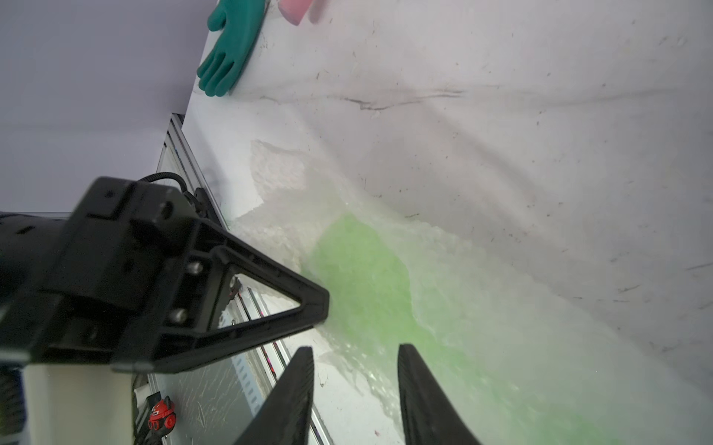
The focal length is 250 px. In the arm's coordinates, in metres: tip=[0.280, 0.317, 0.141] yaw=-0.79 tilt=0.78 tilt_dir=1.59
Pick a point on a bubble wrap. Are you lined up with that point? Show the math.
Bubble wrap: at (462, 277)
Going straight down, the gripper lands at: (446, 294)
Gap right in the image ~ 0.013 m
Gap up in the image ~ 0.014 m
Image right, in the arm's axes = (cos(yaw), sin(yaw)) = (cos(-0.79), sin(-0.79)) = (0.704, -0.710)
Image up, in the arm's axes = (-sin(yaw), cos(yaw)) = (0.710, 0.704)
Move = gap right * image right + gap up * image up = 0.013 * (0.704, -0.710) + 0.014 * (0.710, 0.704) = (0.019, 0.001) m
Target = tip + move = (0.280, 0.317) + (0.019, 0.001) = (0.299, 0.318) m
Length of the move = sqrt(0.019**2 + 0.001**2) = 0.019 m
Lined up (within 0.02 m)? 0.019 < 0.02, so yes
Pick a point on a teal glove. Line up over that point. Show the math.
Teal glove: at (227, 50)
Going straight down, the gripper lands at: (446, 294)
Gap right in the image ~ -0.296 m
Gap up in the image ~ 0.288 m
Image right, in the arm's axes = (cos(yaw), sin(yaw)) = (cos(-0.79), sin(-0.79)) = (0.704, -0.710)
Image up, in the arm's axes = (-sin(yaw), cos(yaw)) = (0.710, 0.704)
Move = gap right * image right + gap up * image up = -0.296 * (0.704, -0.710) + 0.288 * (0.710, 0.704) = (-0.004, 0.413) m
Target = tip + move = (0.280, 0.317) + (-0.004, 0.413) = (0.276, 0.730) m
Length of the move = sqrt((-0.004)**2 + 0.413**2) = 0.413 m
Lined up to begin with (within 0.02 m)? 0.413 >= 0.02, so no
